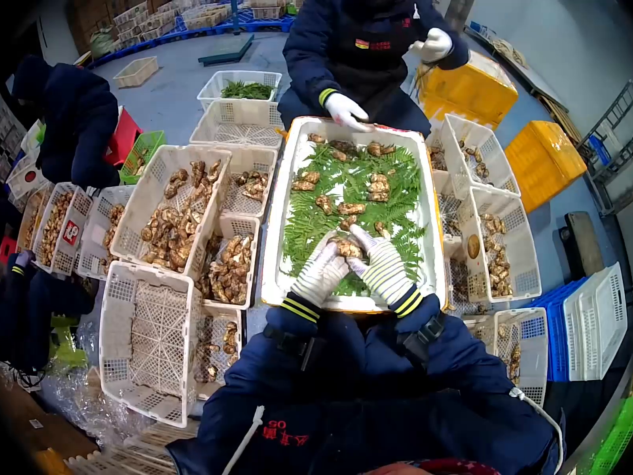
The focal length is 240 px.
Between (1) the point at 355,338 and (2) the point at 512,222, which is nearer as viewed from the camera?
(1) the point at 355,338

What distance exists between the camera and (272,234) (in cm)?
57.3

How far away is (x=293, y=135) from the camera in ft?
2.295

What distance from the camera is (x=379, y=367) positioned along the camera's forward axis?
18.77 inches

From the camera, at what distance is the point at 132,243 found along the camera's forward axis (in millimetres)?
755

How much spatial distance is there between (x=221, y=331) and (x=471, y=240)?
42.31 inches

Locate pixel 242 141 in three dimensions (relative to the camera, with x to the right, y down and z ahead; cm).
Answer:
(-42.5, -54.1, 125.4)

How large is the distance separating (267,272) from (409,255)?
40.0 centimetres

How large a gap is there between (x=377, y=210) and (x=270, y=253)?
0.348m

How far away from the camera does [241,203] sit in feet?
3.647

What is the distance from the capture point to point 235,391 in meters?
0.328

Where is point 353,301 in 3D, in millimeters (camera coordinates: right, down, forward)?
(80, 140, 514)

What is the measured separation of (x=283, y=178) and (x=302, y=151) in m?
0.168

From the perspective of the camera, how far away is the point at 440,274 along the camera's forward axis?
0.551 meters

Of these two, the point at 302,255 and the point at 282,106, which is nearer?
the point at 302,255

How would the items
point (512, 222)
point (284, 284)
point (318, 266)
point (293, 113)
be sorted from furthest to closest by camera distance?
point (512, 222) > point (293, 113) > point (284, 284) > point (318, 266)

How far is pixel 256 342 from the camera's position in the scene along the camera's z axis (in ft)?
1.282

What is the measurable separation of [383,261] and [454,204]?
0.991 metres

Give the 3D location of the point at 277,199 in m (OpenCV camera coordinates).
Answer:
(-0.099, -0.097, 0.610)

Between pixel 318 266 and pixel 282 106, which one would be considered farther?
pixel 282 106

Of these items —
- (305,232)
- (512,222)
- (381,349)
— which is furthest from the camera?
(512,222)

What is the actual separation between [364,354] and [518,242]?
93.2 centimetres

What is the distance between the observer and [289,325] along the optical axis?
0.410 metres
